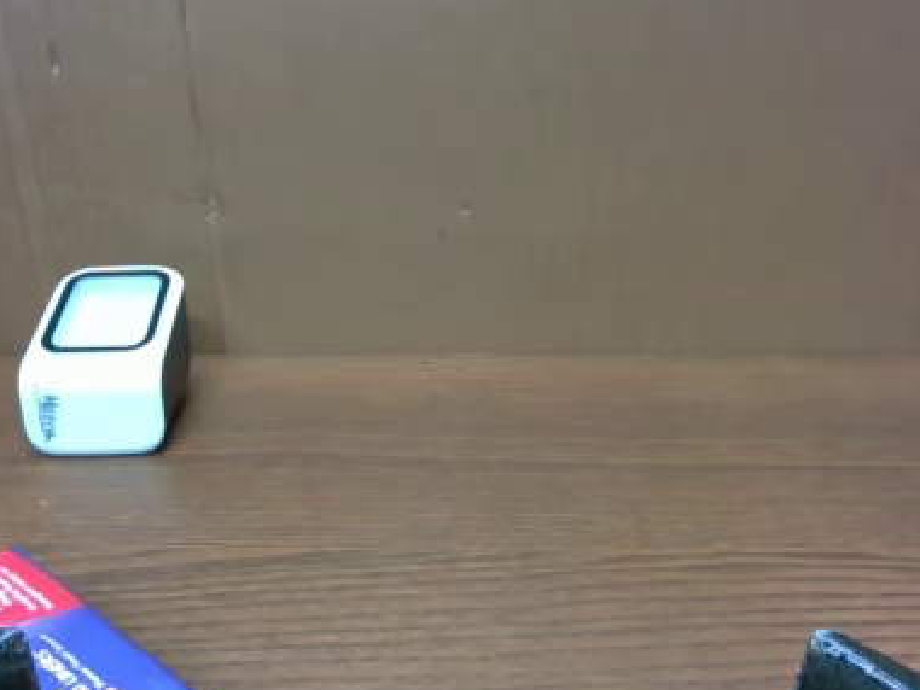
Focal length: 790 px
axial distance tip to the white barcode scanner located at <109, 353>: 0.38 m
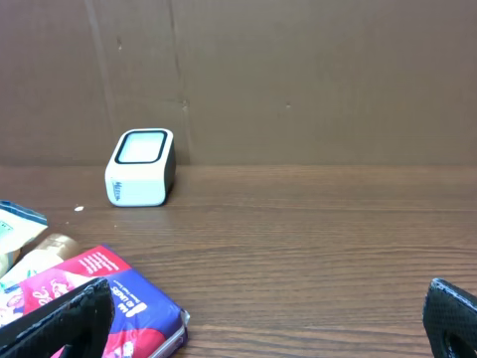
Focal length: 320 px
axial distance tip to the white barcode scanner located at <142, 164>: 0.39 m
